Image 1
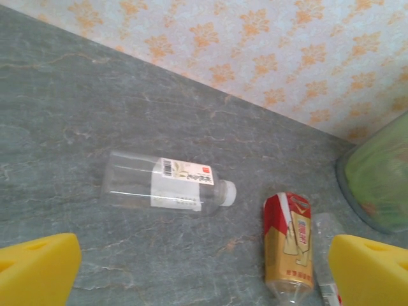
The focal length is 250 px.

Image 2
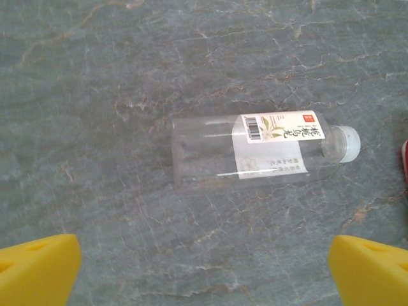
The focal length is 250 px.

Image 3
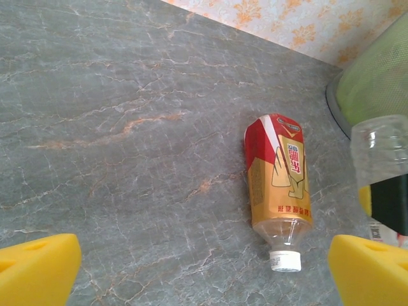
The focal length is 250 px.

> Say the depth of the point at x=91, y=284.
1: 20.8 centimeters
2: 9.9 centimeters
1
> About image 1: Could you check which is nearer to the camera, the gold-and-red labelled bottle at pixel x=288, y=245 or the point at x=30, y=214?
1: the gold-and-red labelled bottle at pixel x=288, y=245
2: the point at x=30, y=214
2
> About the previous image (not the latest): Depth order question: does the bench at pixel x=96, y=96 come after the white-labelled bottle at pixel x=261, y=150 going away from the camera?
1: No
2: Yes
2
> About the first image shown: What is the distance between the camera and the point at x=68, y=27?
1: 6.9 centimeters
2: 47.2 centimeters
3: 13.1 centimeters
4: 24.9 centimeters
2
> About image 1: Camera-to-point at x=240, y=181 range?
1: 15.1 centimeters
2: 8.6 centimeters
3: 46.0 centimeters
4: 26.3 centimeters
3
